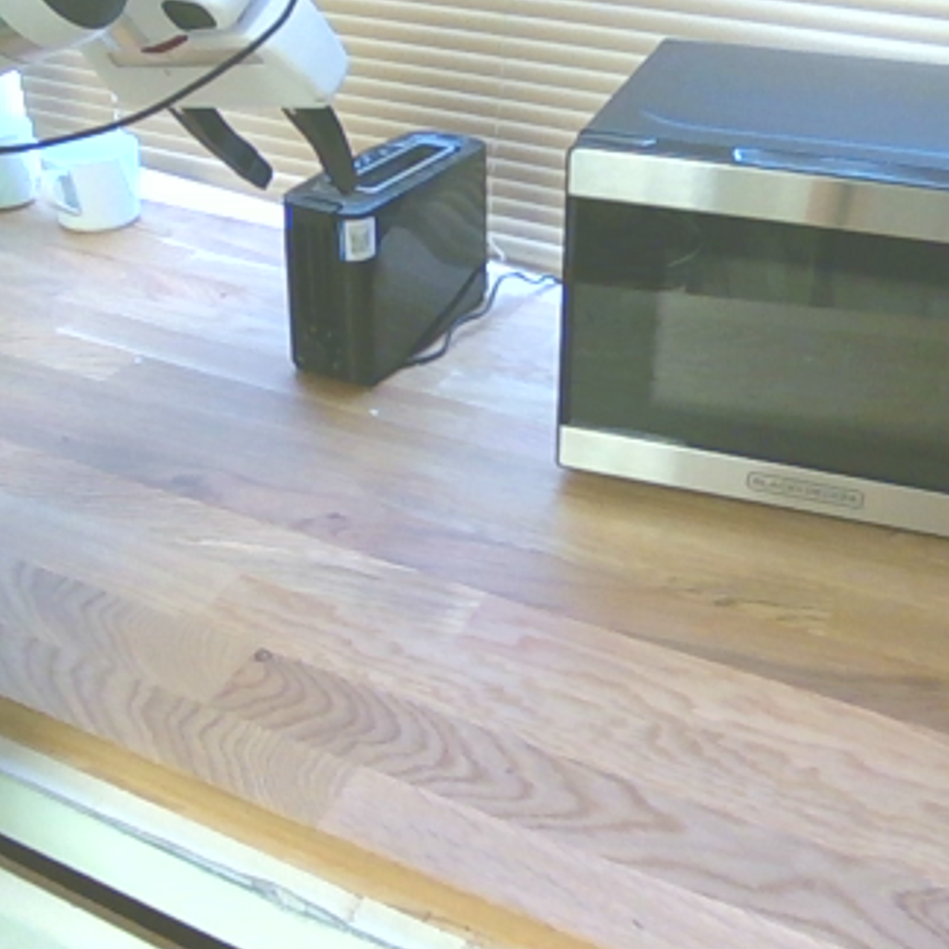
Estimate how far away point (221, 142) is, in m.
0.825
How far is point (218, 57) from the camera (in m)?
0.724
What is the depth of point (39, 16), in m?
0.568
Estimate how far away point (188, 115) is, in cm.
80.9
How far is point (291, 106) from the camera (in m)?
0.750
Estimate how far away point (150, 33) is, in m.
0.685
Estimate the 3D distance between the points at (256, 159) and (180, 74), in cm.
11.0
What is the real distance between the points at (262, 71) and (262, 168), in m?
0.152
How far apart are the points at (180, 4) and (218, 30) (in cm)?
2.7
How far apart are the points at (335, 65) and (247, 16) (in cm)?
6.2
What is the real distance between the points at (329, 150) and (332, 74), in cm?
8.0
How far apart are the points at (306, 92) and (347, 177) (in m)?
0.099
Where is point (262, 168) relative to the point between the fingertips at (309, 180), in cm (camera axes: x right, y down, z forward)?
-3.7, -1.1, 1.4
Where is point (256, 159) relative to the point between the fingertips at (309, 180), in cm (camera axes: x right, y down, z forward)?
-4.0, -1.7, 0.8
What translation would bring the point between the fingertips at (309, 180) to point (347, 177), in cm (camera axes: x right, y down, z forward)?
3.3, 0.5, -3.9
